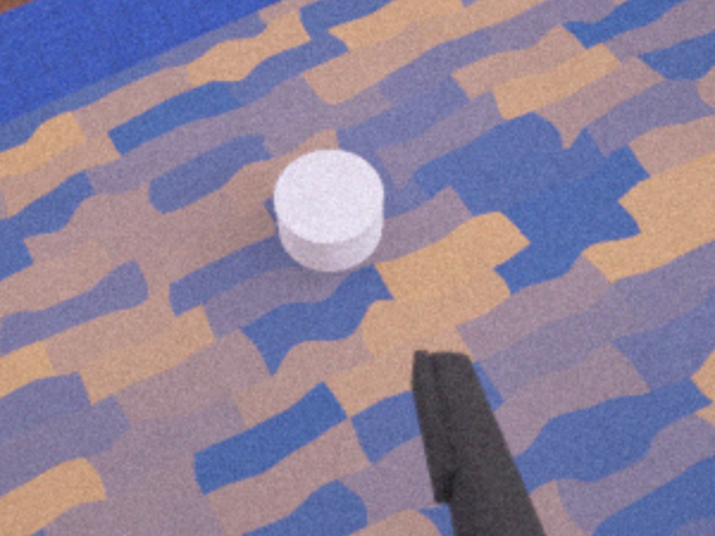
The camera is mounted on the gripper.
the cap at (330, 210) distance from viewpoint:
0.228 m
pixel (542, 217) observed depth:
0.246 m
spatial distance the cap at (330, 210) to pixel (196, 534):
0.087 m
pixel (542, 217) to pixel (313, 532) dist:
0.104 m
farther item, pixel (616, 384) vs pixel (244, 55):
pixel (244, 55)
